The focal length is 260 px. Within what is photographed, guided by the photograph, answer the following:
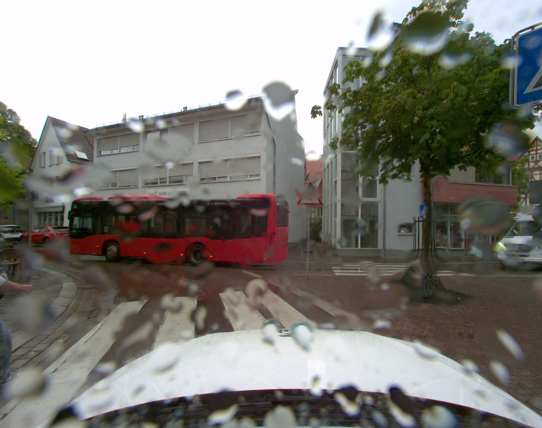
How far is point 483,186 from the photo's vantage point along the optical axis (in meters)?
15.9

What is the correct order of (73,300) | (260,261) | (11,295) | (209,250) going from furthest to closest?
1. (209,250)
2. (260,261)
3. (73,300)
4. (11,295)

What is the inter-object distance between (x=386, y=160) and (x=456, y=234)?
640 inches

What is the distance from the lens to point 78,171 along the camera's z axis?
25199mm

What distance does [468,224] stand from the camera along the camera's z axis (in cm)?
1727

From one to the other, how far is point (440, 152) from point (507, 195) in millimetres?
15911

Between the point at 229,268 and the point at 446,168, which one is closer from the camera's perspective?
the point at 446,168

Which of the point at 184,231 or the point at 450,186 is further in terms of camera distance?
the point at 450,186

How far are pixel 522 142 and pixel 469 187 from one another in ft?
40.0

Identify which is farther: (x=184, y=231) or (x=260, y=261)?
(x=184, y=231)

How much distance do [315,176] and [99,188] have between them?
2155 cm

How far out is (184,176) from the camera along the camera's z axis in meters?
18.9

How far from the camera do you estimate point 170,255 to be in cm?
1154

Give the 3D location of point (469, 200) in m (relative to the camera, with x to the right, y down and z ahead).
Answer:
(12.28, -0.83, 15.67)

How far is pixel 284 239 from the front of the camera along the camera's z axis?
10552mm

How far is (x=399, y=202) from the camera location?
15.1m

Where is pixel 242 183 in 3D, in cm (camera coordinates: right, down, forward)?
(-175, -184, 1680)

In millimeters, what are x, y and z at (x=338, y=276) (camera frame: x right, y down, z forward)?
(2206, 2035, 8383)

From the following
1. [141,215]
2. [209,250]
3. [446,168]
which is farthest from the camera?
[141,215]

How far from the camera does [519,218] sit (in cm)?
1178

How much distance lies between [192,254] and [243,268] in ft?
8.52

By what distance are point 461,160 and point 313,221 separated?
2290 centimetres

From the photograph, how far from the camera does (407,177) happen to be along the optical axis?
26.5 ft
